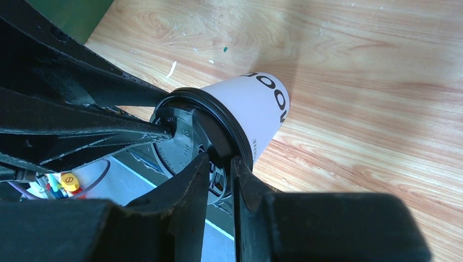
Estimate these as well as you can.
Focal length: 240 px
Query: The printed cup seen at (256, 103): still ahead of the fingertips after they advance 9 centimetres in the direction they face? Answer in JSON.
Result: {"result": false}
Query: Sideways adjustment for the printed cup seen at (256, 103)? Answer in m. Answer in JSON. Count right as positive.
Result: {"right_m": 0.026}
